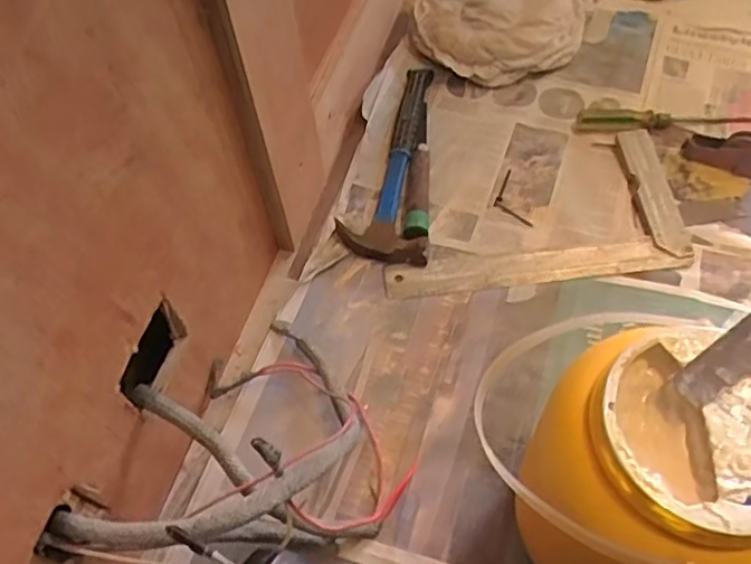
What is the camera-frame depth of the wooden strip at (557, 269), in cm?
66.5
